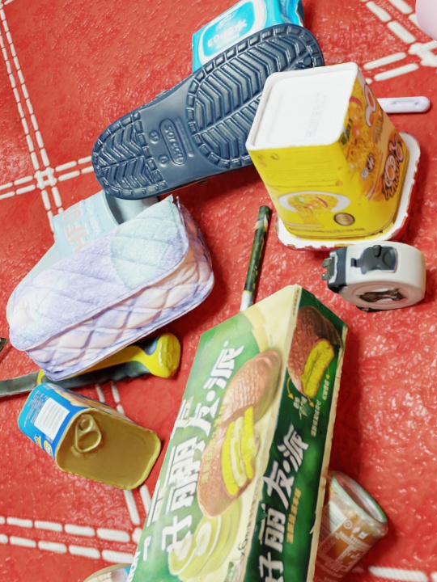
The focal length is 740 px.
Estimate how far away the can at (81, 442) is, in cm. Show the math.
Opposite edges: (20, 413), (153, 466)
True span across the view ≈ 12.8 cm
Apparent span = √((153 - 20)² + (466 - 413)²) = 143 px
Depth = focal length · true span / apparent span = 740 · 12.8 / 143 = 66.2 cm
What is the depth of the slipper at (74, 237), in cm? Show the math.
Opposite edges: (19, 284), (158, 198)
True span across the view ≈ 17.9 cm
Apparent span = √((158 - 19)² + (284 - 198)²) = 163 px
Depth = focal length · true span / apparent span = 740 · 17.9 / 163 = 81.3 cm
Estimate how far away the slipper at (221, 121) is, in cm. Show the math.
Opposite edges: (103, 190), (321, 49)
True span across the view ≈ 25.2 cm
Apparent span = √((321 - 103)² + (190 - 49)²) = 260 px
Depth = focal length · true span / apparent span = 740 · 25.2 / 260 = 71.7 cm
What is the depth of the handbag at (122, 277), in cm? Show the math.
Opposite edges: (12, 345), (203, 238)
True span across the view ≈ 21.0 cm
Apparent span = √((203 - 12)² + (345 - 238)²) = 219 px
Depth = focal length · true span / apparent span = 740 · 21.0 / 219 = 71.0 cm
